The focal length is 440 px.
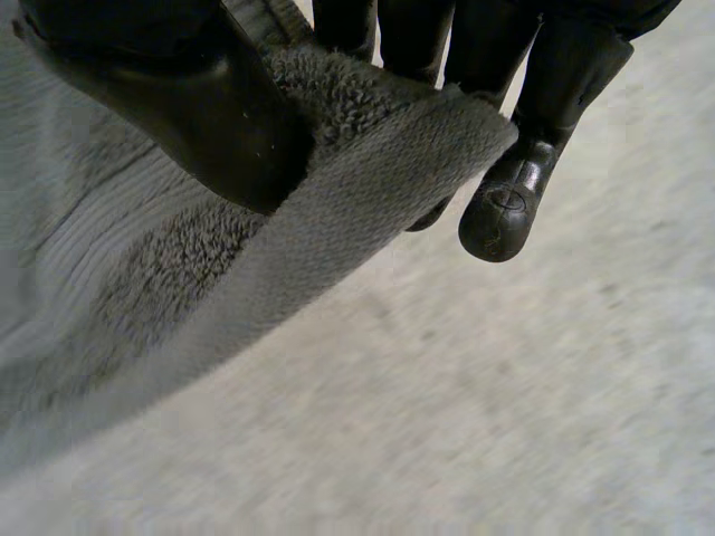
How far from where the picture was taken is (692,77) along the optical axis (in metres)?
0.633

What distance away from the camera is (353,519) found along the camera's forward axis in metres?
0.514

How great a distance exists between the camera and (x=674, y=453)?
21.87 inches

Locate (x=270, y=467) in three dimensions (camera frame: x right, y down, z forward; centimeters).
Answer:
(-9.7, 23.9, 51.5)

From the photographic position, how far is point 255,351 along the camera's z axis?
533 mm

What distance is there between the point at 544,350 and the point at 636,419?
147 mm

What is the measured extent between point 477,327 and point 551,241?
0.509 feet

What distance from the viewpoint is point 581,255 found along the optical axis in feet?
1.916

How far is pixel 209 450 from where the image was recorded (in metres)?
0.513

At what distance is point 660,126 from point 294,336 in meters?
0.596

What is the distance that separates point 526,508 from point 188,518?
1.318 feet

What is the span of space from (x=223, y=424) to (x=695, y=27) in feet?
2.813

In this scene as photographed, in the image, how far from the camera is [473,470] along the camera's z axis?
533mm

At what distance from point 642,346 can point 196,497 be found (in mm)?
589

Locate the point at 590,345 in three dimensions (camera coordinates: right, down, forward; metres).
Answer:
(0.307, 0.106, 0.568)

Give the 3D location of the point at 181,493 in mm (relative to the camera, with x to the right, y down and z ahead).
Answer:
(-198, 264, 504)

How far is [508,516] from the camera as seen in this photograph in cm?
52.8

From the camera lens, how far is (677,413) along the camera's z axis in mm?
564
